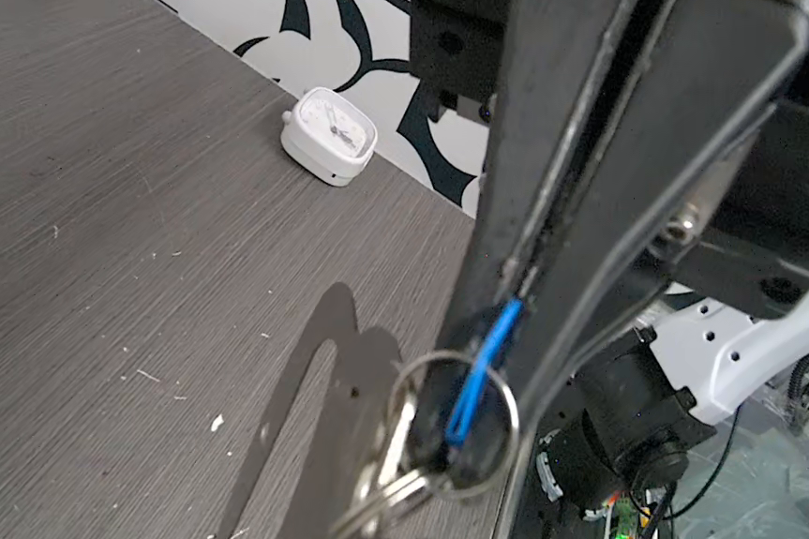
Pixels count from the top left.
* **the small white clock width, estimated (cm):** 9.3
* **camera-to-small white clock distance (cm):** 65.4
